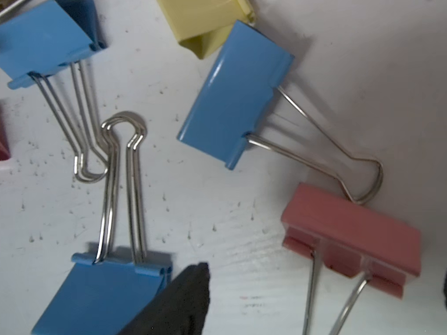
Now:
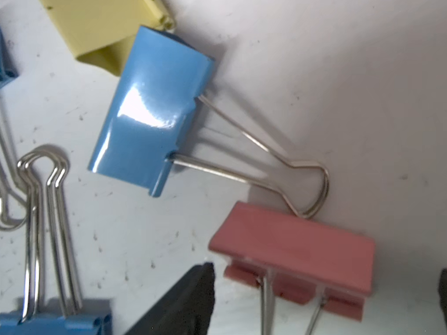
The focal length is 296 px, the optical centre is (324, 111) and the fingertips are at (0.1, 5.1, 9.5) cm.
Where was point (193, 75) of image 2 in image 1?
[275, 68]
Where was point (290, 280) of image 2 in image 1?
[343, 254]
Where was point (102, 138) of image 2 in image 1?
[190, 114]
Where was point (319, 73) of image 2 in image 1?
[384, 77]
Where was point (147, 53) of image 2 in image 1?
[238, 45]
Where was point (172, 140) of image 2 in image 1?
[249, 122]
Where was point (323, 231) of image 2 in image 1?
[373, 217]
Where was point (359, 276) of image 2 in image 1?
[406, 257]
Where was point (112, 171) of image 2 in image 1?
[195, 143]
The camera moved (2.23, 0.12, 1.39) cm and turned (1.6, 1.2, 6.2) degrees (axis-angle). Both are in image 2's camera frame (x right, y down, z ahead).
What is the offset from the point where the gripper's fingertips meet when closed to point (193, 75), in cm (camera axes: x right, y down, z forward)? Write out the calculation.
Match in image 1: (275, 68)
Lens distortion: small
Without the rotation = (275, 68) rotated by (-1.6, -1.2, -6.2) degrees = (265, 82)
Disparity in x = 265 - 193 = 72 px
Pixels from centre = 265 - 324 = -59 px
Depth = (focal length * move right - pixels from centre * move ahead) / disparity = (296 * 2.23 - (-59) * 1.39) / 72 = (660.08 - (-82.01)) / 72 = 742.09 / 72 = 10.3 cm
Right of the camera = (x - centre x) * depth / focal length = (193 - 324) * 10.3 / 296 = -4.6 cm
Down from the camera = (y - centre y) * depth / focal length = (75 - 111) * 10.3 / 296 = -1.3 cm
Offset = (right, down, depth) - fingertips = (-4.6, -1.3, 10.3) - (0.1, 5.1, 9.5) = (-4.7, -6.4, 0.8) cm
Would closing now pinch that exact spot? no
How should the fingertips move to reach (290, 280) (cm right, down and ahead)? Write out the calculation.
Match in image 1: (343, 254)
Lens distortion: small
Without the rotation = (343, 254) rotated by (-1.6, -1.2, -6.2) degrees = (353, 261)
Disparity in x = 353 - 290 = 63 px
Pixels from centre = 353 - 324 = 29 px
Depth = (focal length * move right - pixels from centre * move ahead) / disparity = (296 * 2.23 - 29 * 1.39) / 63 = (660.08 - 40.31) / 63 = 619.77 / 63 = 9.8 cm
Right of the camera: about -1.1 cm
Down from the camera: about 5.3 cm
Offset = (right, down, depth) - fingertips = (-1.1, 5.3, 9.8) - (0.1, 5.1, 9.5) = (-1.2, 0.2, 0.3) cm
Would closing now pinch that exact spot? yes
